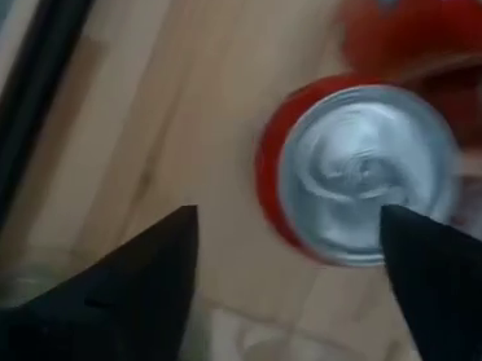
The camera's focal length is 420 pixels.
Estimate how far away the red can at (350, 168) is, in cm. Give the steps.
True size ≈ 5.9 cm
Opposite edges: (269, 221), (436, 114)
Size in pixels = √((436 - 269)² + (221 - 114)²) = 198 px
Depth = focal length × true size / size in pixels = 420 × 5.9 / 198 = 12.5 cm
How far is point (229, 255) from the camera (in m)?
0.25
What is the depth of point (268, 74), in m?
0.24
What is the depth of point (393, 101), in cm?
12.1
